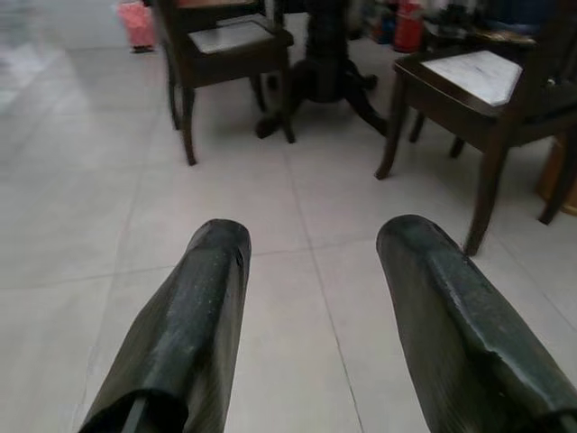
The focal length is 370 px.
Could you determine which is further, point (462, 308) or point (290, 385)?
point (290, 385)

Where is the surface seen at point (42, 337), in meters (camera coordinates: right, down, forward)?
(-0.572, 0.281, 0.841)

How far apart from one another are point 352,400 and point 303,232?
47.6cm

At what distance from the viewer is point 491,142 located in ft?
2.716

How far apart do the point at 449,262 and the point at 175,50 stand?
1.192 meters

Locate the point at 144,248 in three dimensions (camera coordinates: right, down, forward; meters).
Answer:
(-0.414, 0.093, 1.035)

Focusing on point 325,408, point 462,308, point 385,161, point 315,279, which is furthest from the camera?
point 385,161

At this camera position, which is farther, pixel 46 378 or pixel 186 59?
pixel 186 59

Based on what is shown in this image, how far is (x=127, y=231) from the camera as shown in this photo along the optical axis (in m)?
1.085

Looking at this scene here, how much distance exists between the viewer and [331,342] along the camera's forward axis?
827 millimetres

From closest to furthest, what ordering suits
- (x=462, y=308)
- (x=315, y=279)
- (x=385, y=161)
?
(x=462, y=308) < (x=315, y=279) < (x=385, y=161)

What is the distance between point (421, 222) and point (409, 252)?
1.3 cm

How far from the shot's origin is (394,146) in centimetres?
113.6

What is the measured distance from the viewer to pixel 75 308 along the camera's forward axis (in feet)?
2.940

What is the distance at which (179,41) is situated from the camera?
3.538 ft

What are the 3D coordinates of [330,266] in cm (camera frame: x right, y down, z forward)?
(10.4, 13.6, 98.1)

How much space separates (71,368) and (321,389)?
1.767ft

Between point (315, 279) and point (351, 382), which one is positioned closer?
point (351, 382)

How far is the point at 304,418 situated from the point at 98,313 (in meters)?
0.543

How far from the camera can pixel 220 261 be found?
0.072 meters

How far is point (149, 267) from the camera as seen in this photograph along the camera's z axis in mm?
985

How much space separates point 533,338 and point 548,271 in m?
1.095

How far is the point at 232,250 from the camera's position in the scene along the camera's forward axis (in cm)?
7.8
